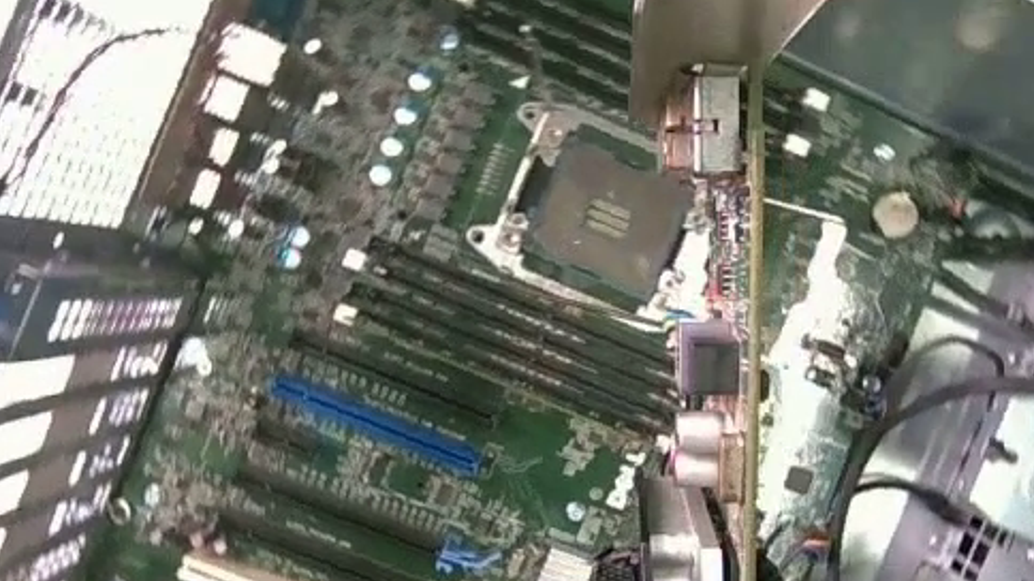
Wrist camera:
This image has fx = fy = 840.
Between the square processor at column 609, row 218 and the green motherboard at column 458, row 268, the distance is 7 centimeters.
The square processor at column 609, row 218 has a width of 6 centimeters.
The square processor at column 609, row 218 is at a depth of 35 centimeters.
